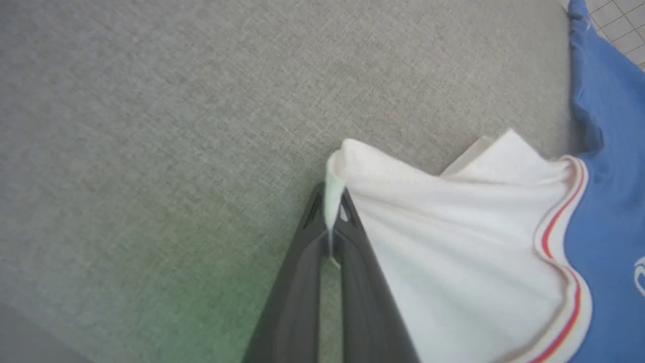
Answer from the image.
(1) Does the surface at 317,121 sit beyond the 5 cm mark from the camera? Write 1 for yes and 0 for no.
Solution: 1
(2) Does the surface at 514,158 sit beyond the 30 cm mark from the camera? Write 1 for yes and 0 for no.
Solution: 0
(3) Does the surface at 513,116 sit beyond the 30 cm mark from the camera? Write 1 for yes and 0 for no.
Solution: 0
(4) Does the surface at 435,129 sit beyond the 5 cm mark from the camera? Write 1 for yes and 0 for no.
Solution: 1
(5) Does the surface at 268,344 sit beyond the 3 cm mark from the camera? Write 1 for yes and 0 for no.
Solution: 1
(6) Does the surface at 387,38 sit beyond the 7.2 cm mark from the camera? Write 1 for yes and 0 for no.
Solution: 1
